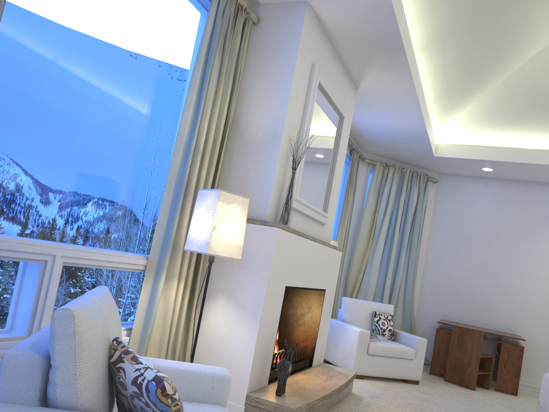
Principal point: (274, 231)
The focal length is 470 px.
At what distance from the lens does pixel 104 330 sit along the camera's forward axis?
4.27 feet

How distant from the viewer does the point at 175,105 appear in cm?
260

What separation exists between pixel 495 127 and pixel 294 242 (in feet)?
11.6

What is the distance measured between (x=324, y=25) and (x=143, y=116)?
4.78ft

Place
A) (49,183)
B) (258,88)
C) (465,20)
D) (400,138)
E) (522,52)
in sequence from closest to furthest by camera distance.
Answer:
1. (49,183)
2. (258,88)
3. (465,20)
4. (522,52)
5. (400,138)

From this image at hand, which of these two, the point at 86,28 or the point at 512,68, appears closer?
the point at 86,28

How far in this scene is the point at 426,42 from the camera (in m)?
3.71

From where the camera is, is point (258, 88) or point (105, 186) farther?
point (258, 88)

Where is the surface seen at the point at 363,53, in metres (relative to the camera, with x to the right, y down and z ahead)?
(0.64, -1.28, 3.41)

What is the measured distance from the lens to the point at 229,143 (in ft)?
9.69

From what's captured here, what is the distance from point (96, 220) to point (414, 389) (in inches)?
135

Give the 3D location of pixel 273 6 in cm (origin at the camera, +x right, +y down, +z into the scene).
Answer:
(-1, -140, 296)

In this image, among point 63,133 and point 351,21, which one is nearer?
point 63,133

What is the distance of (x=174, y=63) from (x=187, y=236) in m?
0.94

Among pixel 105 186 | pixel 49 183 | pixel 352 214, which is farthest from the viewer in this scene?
pixel 352 214

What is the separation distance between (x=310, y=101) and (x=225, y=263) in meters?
1.18

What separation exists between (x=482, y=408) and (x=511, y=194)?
2.98 m

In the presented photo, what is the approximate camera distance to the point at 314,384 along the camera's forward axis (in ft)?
10.2

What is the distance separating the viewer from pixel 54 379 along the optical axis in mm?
1143

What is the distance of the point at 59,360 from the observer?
3.76ft

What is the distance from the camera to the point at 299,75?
292 cm

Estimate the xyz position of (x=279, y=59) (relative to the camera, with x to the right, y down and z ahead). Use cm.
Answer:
(3, -105, 290)

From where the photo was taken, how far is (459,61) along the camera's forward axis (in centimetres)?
419
